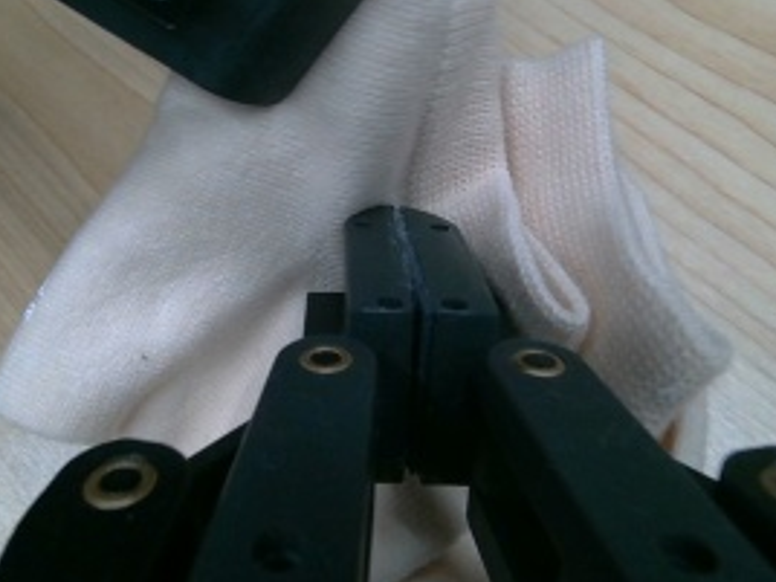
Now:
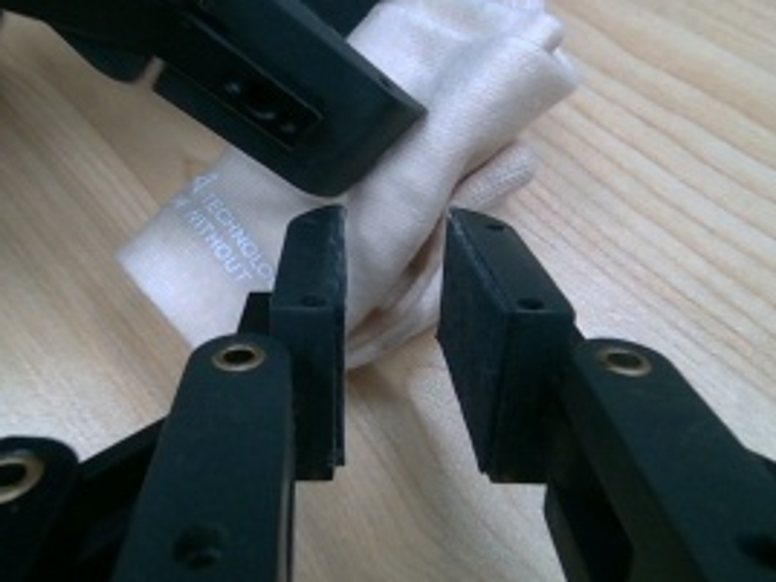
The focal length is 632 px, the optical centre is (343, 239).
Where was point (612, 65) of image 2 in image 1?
[663, 28]
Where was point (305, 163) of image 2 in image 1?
moved
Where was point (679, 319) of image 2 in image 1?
[759, 356]
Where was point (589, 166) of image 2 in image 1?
[641, 161]
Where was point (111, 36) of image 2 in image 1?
moved
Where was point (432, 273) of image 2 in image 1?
hidden
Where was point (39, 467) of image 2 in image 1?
on the gripper
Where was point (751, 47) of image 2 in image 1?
out of view
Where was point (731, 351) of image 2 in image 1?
out of view
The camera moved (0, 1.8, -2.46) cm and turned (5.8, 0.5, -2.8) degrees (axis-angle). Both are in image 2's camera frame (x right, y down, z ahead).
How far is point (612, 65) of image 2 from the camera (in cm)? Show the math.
In image 1: (663, 28)
Lens distortion: small
With the camera's turn undone = (663, 28) rotated by (-5.8, -0.5, 2.8) degrees = (656, 113)
Shift in y = 113 − 65 = 48 px
Pixels from centre = 113 − 239 = -126 px
Depth = (focal length × move down − pixels from centre × move ahead) ÷ shift = (632 × 1.8 − (-126) × (-2.46)) ÷ 48 = (1137.6 − 309.96) ÷ 48 = 827.64 ÷ 48 = 17.2 cm
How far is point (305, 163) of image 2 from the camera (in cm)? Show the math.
In image 1: it moved, so can't triangulate
Estimated depth ≈ 9.3 cm
